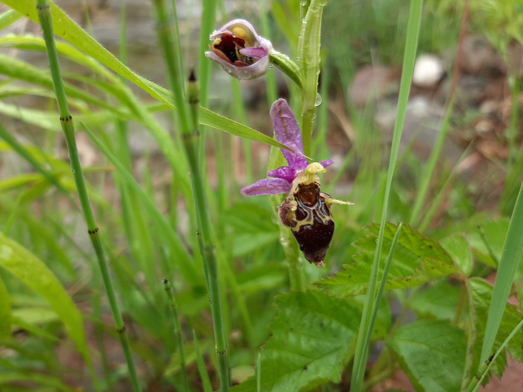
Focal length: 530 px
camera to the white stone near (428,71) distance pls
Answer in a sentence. That's 15.1 inches.
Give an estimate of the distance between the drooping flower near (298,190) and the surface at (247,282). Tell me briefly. approx 1.7 inches
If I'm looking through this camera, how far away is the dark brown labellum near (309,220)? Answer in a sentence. The depth is 3.7 inches.
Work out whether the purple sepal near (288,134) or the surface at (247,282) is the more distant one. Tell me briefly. Looks like the surface at (247,282).
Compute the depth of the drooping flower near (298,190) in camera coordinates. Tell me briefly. Close to 3.9 inches.
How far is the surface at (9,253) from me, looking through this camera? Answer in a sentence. The surface at (9,253) sits about 4.0 inches away.
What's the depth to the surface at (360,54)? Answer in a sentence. It's 18.1 inches away.
